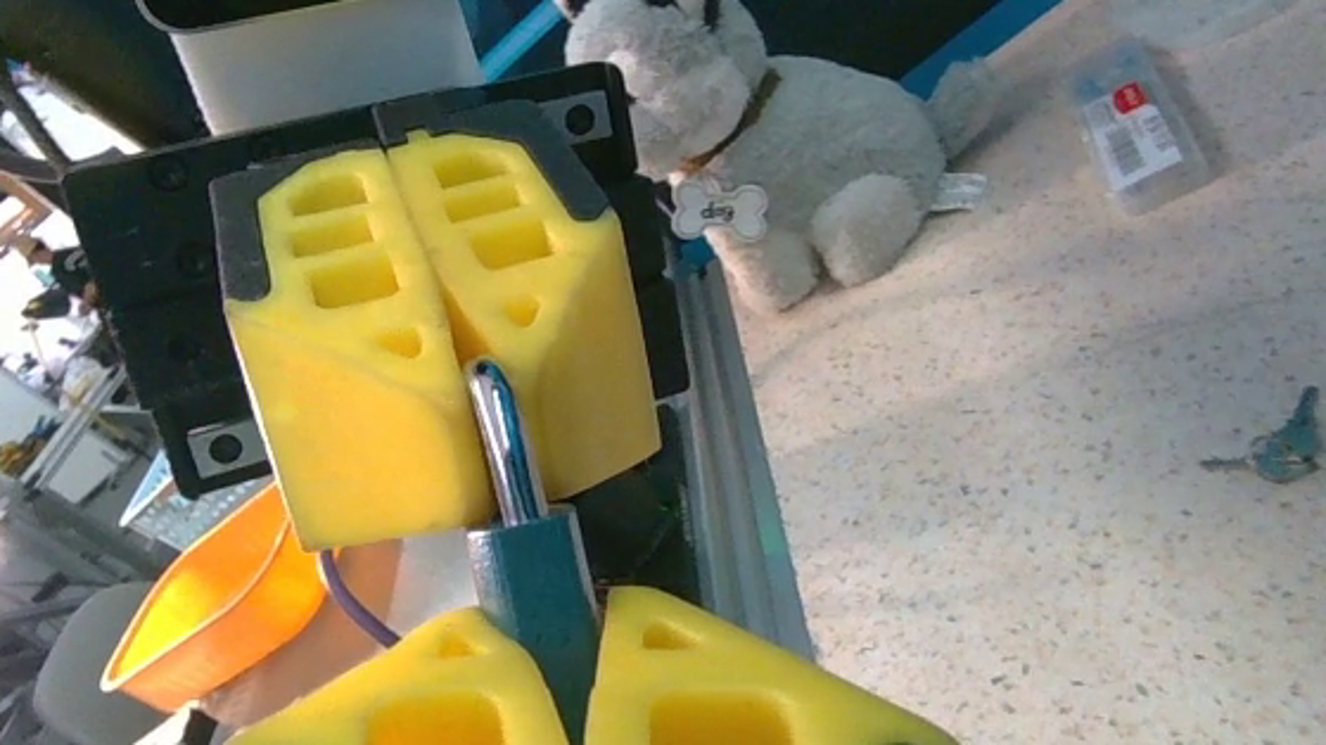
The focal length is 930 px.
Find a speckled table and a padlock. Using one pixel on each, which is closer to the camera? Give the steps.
Speckled table: at (1042, 527), depth ≈ 35.7 cm
Padlock: at (537, 582), depth ≈ 8.3 cm
Depths: 8.3 < 35.7
Closer to the camera: padlock
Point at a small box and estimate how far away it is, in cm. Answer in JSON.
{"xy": [1137, 122], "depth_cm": 44.1}
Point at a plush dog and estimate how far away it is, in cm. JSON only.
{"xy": [805, 174], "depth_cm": 51.7}
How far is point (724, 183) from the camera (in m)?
0.521
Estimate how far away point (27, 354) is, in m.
4.214
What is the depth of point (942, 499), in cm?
39.9
